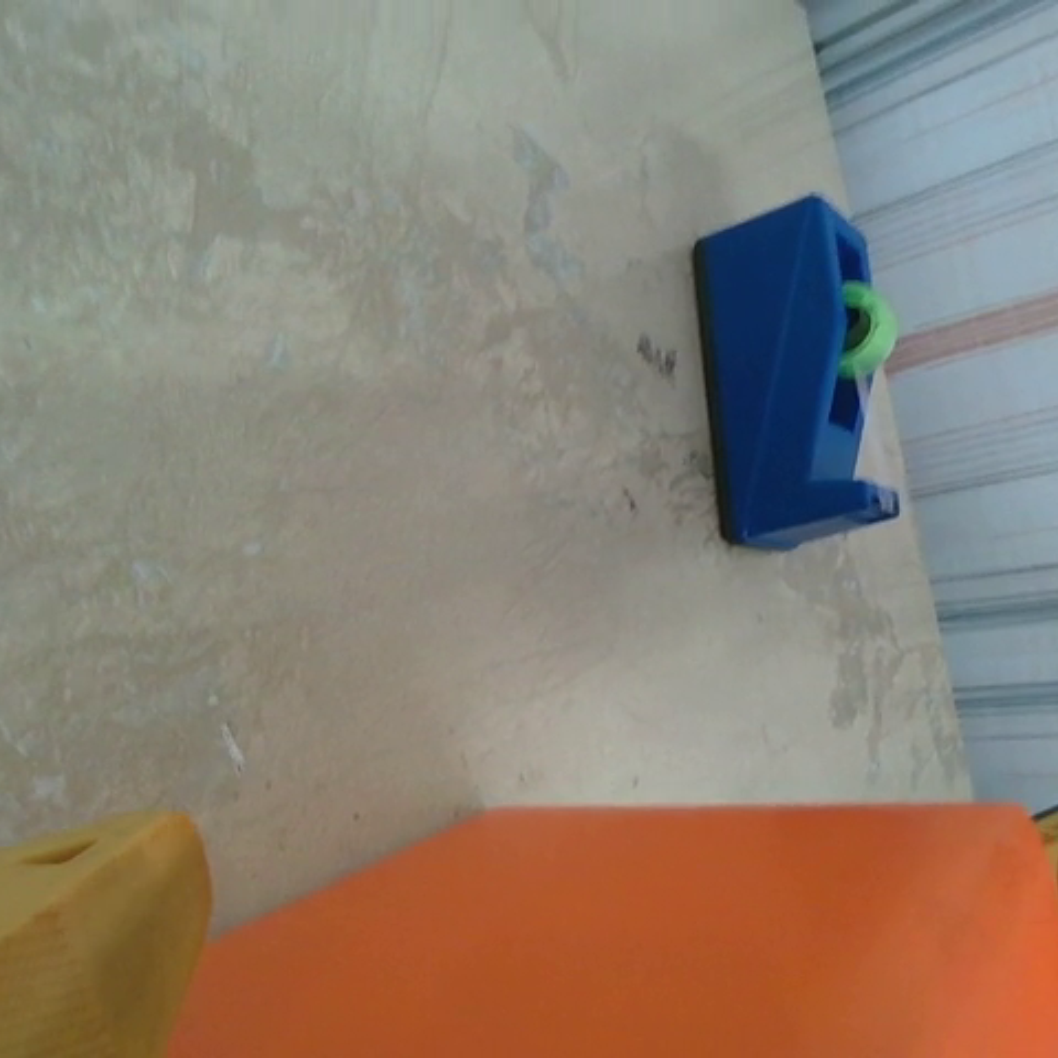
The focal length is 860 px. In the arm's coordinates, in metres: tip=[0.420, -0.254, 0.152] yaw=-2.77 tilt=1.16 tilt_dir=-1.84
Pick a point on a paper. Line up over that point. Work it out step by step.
Paper: pixel (627, 970)
Where the gripper would land: (83, 838)
Gap right in the picture ≈ 0.033 m
Gap up in the picture ≈ -0.017 m
Picture right, in the arm's axes = (cos(yaw), sin(yaw)) = (cos(-2.77), sin(-2.77)) = (-0.932, -0.363)
Picture up, in the arm's axes = (-sin(yaw), cos(yaw)) = (0.363, -0.932)
Move = gap right × picture right + gap up × picture up = 0.033 × (-0.932, -0.363) + (-0.017) × (0.363, -0.932) = (-0.037, 0.004) m
New position = tip + move = (0.420, -0.254) + (-0.037, 0.004) = (0.383, -0.250) m
Length of the move = √((-0.037)² + 0.004²) = 0.037 m
Lined up to begin with (within 0.02 m)? 0.037 ≥ 0.02, so no
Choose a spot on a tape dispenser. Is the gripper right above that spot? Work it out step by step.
Tape dispenser: pixel (792, 375)
Where the gripper would land: (83, 838)
Gap right in the picture ≈ 0.232 m
Gap up in the picture ≈ 0.198 m
Picture right, in the arm's axes = (cos(yaw), sin(yaw)) = (cos(-2.77), sin(-2.77)) = (-0.932, -0.363)
Picture up, in the arm's axes = (-sin(yaw), cos(yaw)) = (0.363, -0.932)
Move = gap right × picture right + gap up × picture up = 0.232 × (-0.932, -0.363) + 0.198 × (0.363, -0.932) = (-0.144, -0.269) m
New position = tip + move = (0.420, -0.254) + (-0.144, -0.269) = (0.276, -0.523) m
Length of the move = √((-0.144)² + (-0.269)²) = 0.305 m
Lined up (within 0.02 m)? 0.305 ≥ 0.02, so no
